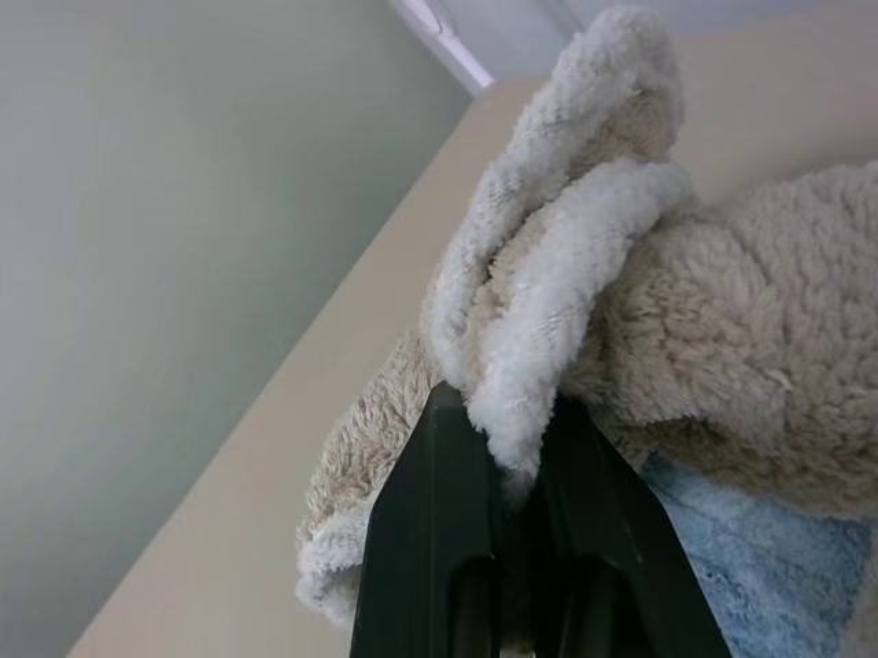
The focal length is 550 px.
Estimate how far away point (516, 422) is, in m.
0.063
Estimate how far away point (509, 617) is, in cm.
6.7
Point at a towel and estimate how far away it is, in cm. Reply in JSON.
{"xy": [715, 315], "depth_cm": 6.5}
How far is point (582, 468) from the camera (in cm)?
6.3
